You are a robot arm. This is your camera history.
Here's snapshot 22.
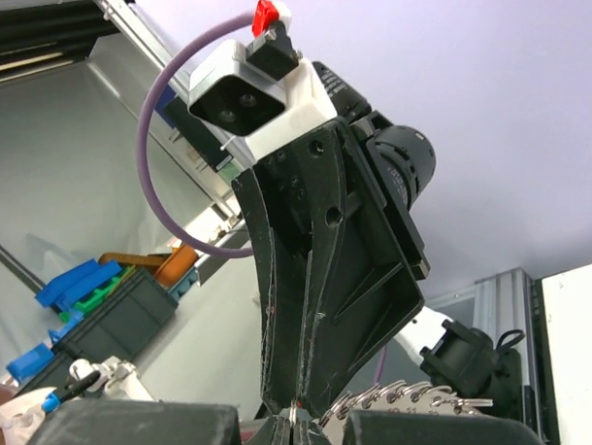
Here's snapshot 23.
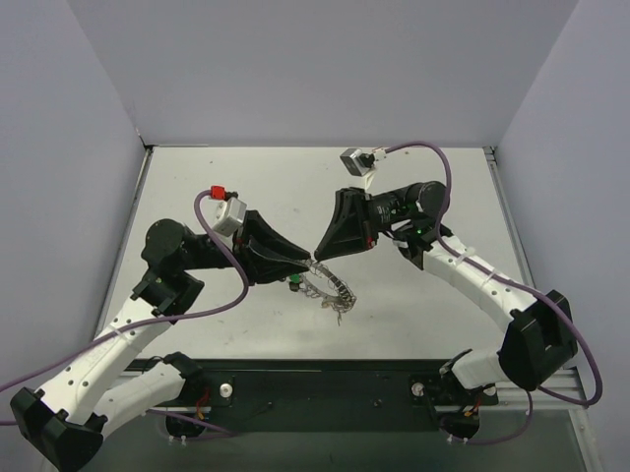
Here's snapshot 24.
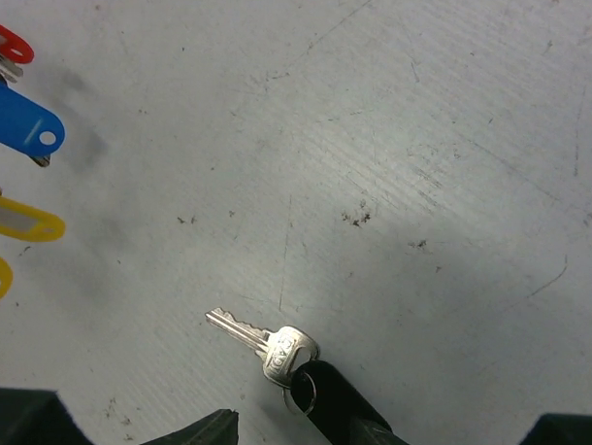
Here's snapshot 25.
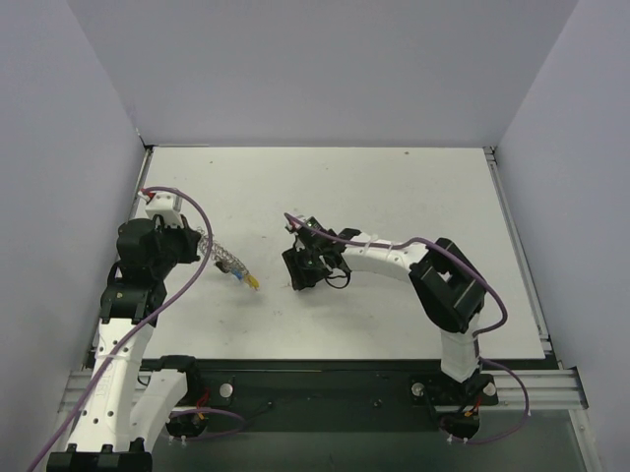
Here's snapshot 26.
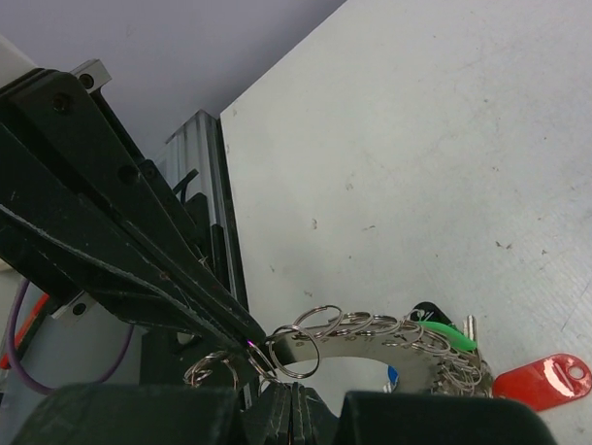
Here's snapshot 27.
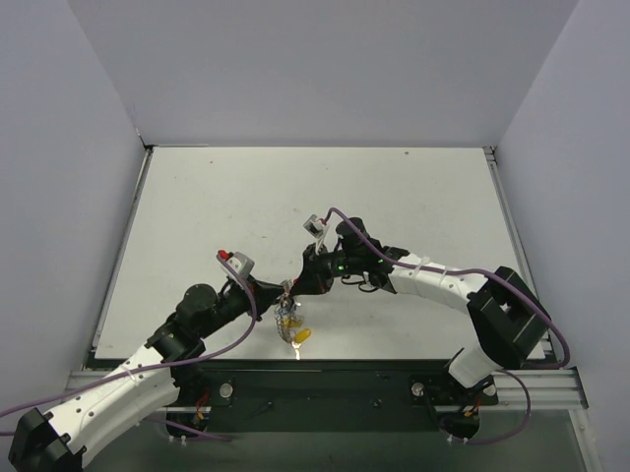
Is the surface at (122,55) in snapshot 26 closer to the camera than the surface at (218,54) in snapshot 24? nope
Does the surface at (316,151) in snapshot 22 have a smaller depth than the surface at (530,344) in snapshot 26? yep
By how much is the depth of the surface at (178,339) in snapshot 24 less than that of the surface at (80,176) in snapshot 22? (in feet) 7.2
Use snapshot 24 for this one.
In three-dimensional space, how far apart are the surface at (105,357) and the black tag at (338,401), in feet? 0.4
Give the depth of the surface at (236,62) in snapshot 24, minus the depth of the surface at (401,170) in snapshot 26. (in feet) -0.5
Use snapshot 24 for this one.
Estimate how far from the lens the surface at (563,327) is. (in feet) 0.4
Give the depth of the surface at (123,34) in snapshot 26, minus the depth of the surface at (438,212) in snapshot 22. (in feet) -0.7
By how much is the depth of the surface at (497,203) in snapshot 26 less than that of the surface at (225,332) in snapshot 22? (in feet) 7.3
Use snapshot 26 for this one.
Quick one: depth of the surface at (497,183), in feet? 0.8
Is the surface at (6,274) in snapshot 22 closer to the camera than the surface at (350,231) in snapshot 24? nope
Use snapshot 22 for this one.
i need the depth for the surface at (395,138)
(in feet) 0.7
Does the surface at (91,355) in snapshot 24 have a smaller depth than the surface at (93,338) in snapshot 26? yep
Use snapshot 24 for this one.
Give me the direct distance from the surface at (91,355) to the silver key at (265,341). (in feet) 0.3
